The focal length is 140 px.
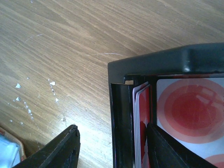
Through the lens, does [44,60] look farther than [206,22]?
Yes

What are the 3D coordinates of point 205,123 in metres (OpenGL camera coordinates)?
(0.073, -0.031, -0.107)

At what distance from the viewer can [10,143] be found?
0.511 feet

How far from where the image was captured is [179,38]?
0.375 ft

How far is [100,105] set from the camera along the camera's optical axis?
0.445 feet

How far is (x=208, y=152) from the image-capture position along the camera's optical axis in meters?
0.109

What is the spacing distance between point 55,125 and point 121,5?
0.137 meters

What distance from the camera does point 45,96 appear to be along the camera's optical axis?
0.148 meters

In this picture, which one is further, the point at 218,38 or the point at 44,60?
the point at 44,60

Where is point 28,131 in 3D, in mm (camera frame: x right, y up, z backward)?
(-98, -55, -158)

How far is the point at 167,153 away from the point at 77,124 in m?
0.101

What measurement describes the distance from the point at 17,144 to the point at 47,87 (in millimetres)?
78

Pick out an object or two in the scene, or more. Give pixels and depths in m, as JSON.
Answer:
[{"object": "worktop", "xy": [52, 42], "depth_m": 0.140}, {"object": "black bin", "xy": [154, 61], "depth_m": 0.059}]

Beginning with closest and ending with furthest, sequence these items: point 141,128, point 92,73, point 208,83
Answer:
point 141,128 → point 208,83 → point 92,73

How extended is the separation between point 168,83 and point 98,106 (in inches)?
2.70

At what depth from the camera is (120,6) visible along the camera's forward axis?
0.122 m

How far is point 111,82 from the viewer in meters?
0.093

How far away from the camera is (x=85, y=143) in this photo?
143mm
